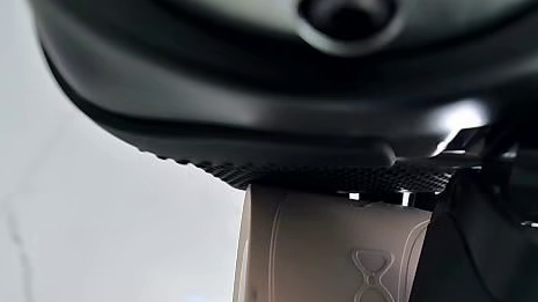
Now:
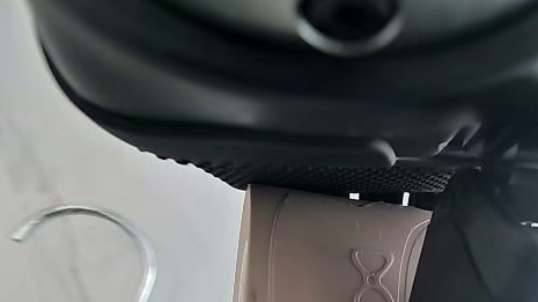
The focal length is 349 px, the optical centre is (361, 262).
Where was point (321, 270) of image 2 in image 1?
moved
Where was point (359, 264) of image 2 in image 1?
moved
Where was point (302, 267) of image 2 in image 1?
moved
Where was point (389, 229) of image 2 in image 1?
moved
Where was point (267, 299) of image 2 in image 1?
moved
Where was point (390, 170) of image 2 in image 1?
on the gripper
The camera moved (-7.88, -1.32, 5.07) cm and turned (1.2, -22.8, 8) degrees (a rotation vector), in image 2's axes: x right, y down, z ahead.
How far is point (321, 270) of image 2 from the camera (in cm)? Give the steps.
Match in image 1: it moved, so can't triangulate
Depth ≈ 8.5 cm
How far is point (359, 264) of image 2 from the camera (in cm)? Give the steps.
Match in image 1: it moved, so can't triangulate
Depth ≈ 8.6 cm
